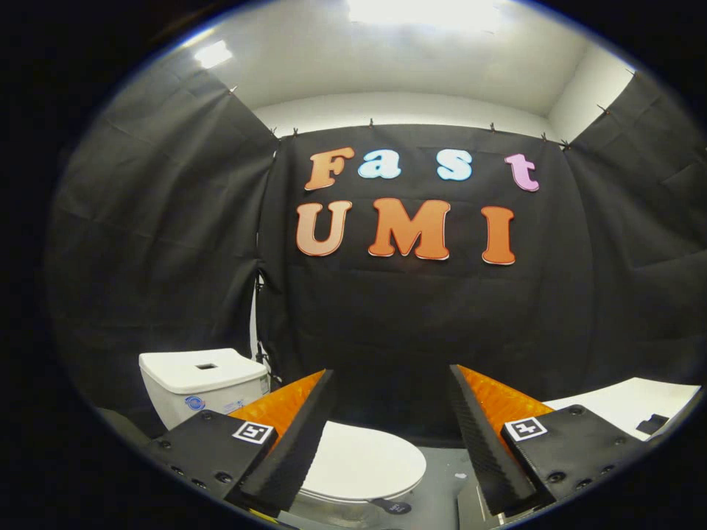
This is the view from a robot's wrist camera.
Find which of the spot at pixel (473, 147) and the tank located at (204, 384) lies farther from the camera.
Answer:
the spot at pixel (473, 147)
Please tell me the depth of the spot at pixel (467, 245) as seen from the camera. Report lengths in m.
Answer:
1.052m
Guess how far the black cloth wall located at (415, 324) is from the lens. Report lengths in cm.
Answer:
108.3cm
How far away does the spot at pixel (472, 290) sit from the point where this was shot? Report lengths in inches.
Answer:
39.8in
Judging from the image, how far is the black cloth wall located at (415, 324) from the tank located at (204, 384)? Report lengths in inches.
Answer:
36.9in
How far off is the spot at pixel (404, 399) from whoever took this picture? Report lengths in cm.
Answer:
105.6cm
